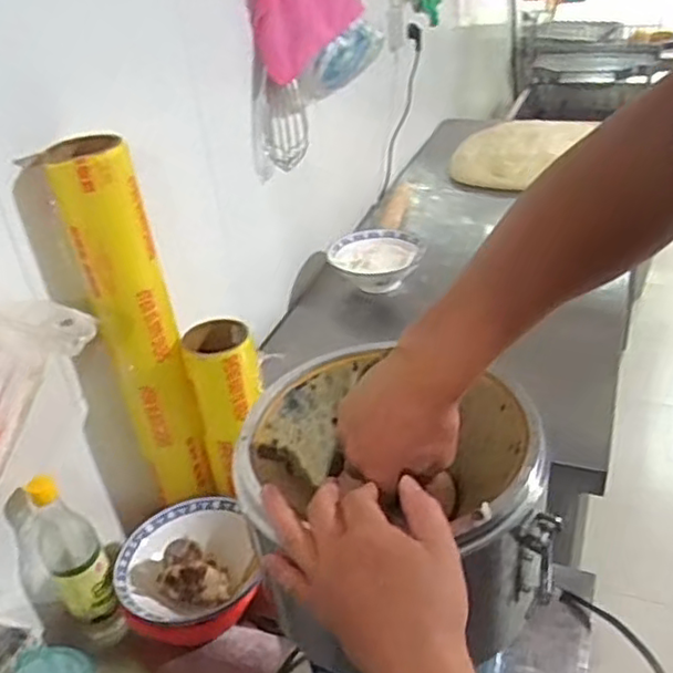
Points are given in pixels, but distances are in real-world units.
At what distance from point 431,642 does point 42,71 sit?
3.852ft

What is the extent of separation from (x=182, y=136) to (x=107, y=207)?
0.664 meters

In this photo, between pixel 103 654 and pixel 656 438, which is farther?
pixel 656 438

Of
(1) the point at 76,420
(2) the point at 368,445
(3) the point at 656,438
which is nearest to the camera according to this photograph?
(2) the point at 368,445

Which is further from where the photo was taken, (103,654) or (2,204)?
(103,654)

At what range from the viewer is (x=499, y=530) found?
47.9cm

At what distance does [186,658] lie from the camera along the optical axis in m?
0.909

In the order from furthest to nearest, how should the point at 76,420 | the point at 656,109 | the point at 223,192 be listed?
the point at 223,192 → the point at 76,420 → the point at 656,109

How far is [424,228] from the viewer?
1.819 meters

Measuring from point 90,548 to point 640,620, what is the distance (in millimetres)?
1408

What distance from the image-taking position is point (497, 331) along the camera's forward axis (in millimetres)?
462

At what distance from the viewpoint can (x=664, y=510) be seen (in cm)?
195.2

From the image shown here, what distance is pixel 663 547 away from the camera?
187.8cm

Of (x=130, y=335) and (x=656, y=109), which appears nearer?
(x=656, y=109)

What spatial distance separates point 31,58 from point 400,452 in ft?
3.373

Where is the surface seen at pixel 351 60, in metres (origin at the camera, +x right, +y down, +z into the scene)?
(0.026, -0.474, 1.234)

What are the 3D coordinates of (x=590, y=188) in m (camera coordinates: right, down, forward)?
(0.146, -0.085, 0.412)

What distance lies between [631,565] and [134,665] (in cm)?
138.0

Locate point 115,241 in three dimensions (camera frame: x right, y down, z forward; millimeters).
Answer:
(-247, -106, 804)

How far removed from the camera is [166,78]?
127.7 centimetres

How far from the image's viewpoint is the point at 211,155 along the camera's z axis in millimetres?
1432

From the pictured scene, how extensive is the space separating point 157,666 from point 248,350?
41.8cm

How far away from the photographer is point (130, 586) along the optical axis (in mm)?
868
